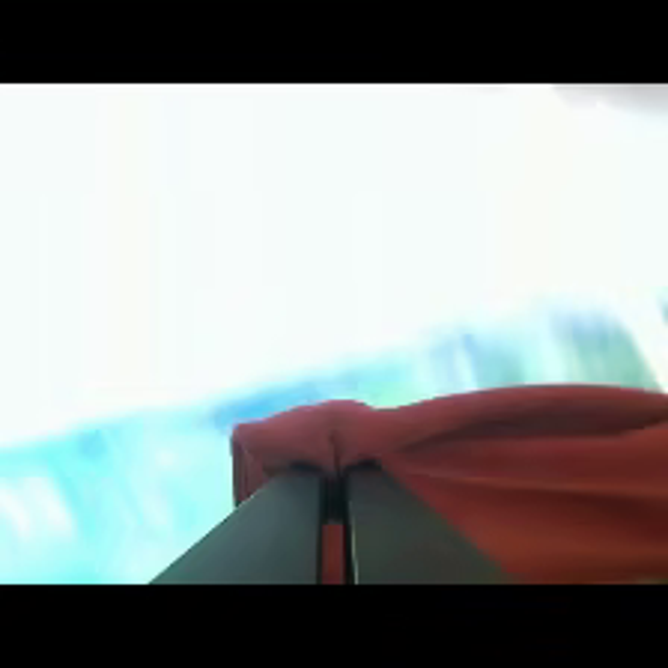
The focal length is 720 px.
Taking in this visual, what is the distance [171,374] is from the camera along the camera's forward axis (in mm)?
567

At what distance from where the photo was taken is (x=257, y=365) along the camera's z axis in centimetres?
57.8

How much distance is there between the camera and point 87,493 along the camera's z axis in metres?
0.501

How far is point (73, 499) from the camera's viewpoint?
497 mm

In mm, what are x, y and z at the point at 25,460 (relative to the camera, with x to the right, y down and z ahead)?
(-204, 82, 511)

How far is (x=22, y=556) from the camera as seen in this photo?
0.469m

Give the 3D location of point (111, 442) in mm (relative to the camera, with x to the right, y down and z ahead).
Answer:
(-147, 72, 527)

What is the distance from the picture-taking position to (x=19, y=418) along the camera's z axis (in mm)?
530

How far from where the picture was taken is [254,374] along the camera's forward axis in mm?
573

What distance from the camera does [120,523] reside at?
1.607 feet

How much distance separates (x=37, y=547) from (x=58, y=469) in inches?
2.27

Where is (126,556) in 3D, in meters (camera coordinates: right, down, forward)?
(-0.123, 0.140, 0.476)

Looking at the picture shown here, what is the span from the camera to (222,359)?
57.9 centimetres

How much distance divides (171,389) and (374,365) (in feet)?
0.536
